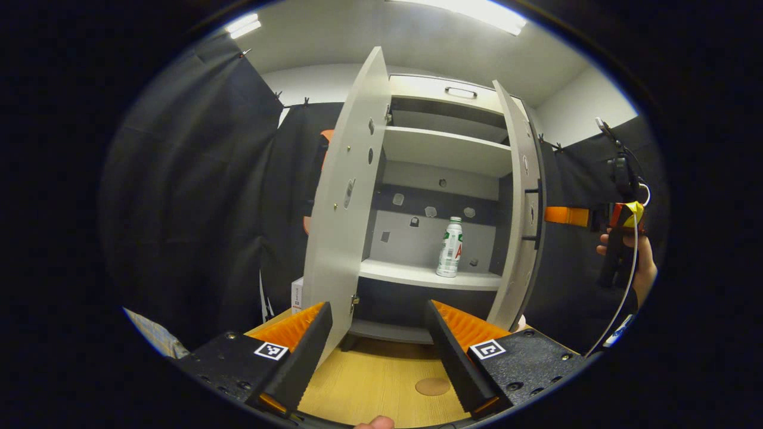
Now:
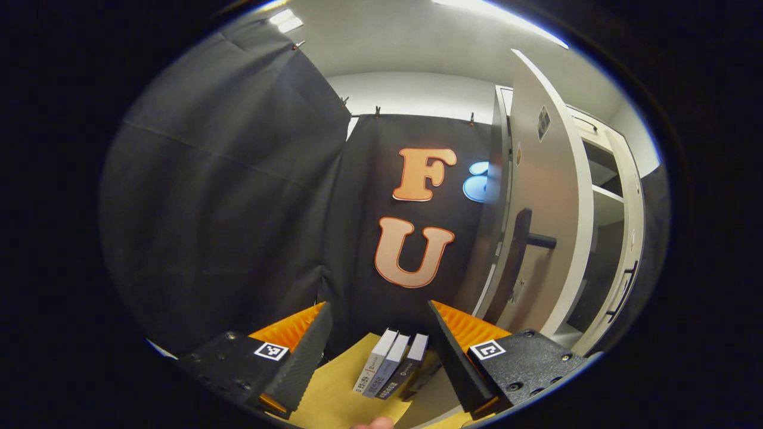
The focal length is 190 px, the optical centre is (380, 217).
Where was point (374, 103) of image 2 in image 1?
[302, 94]
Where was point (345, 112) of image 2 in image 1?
[278, 104]
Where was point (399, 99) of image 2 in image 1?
[324, 89]
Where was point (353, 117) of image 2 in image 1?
[285, 107]
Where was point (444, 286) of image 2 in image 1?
hidden
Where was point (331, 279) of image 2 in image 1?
[270, 248]
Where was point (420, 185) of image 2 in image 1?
hidden
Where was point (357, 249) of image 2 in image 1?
[289, 219]
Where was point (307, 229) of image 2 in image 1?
[246, 203]
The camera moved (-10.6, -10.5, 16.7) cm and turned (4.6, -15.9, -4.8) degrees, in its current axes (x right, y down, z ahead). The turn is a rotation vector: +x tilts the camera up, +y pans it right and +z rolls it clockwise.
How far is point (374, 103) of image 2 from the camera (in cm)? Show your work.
Match in image 1: (302, 94)
Lens distortion: too large to triangulate
Estimated depth ~ 100.5 cm
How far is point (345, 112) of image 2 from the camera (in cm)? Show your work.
Match in image 1: (278, 104)
Lens distortion: too large to triangulate
Estimated depth ~ 84.1 cm
